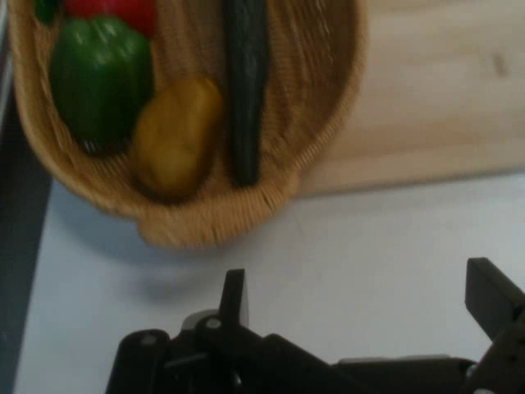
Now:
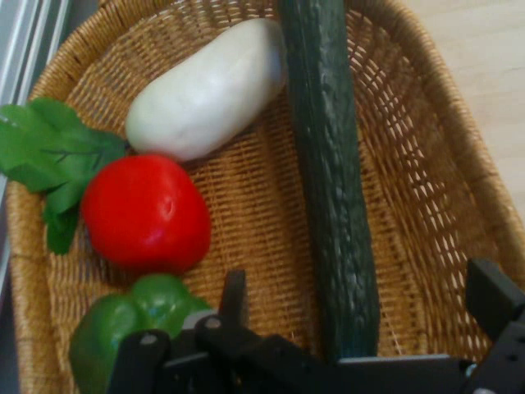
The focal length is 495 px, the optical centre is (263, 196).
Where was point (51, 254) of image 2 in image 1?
[37, 21]
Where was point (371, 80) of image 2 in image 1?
out of view
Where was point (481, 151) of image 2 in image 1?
out of view
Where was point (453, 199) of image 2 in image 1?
out of view
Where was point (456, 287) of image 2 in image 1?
[326, 47]
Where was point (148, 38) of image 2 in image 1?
out of view
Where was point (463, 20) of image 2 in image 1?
out of view
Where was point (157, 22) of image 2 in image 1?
out of view
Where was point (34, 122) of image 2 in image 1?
out of view
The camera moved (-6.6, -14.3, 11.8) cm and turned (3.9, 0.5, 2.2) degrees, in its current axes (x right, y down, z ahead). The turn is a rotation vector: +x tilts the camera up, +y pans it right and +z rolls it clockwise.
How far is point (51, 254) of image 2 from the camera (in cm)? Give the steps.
Same point in image 1: (37, 21)
Lens distortion: small
Corrected for the turn = (37, 21) rotated by (-3.9, -0.5, -2.2) degrees = (31, 66)
Parallax in y = 66 - 254 = -188 px
Pixels from centre = 66 - 196 = -130 px
Depth = (focal length × move down - pixels from centre × move ahead) / parallax = (495 × (-14.3) - (-130) × 11.8) / (-188) = (-7078.5 - (-1534)) / (-188) = -5544.5 / (-188) = 29.5 cm
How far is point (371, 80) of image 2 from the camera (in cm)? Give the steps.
Same point in image 1: out of view, so can't triangulate
Depth by eye ≈ 33.4 cm
